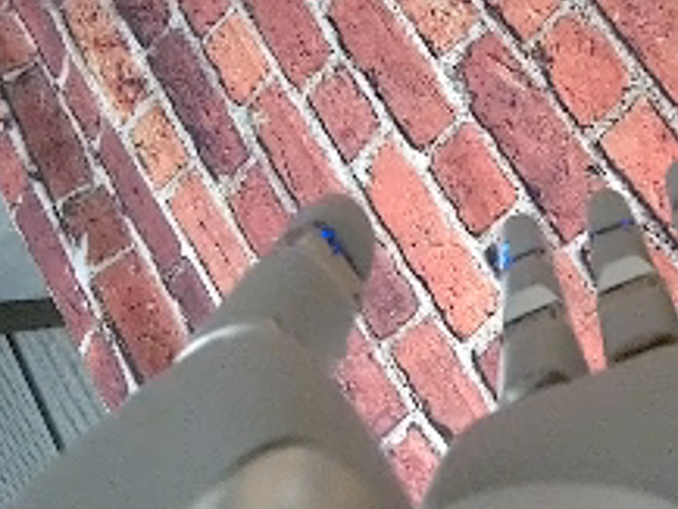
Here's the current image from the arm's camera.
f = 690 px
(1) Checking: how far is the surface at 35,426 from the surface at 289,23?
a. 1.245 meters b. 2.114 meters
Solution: a
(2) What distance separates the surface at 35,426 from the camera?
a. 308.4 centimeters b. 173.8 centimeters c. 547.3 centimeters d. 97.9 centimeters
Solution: b
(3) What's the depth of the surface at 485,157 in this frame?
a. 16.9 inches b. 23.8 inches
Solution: b
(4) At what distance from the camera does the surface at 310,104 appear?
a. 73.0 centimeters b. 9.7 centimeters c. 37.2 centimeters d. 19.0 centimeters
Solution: a
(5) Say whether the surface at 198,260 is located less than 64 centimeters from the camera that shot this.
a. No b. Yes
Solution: a
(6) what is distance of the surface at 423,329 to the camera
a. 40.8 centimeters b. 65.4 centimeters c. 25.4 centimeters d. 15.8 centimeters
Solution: b
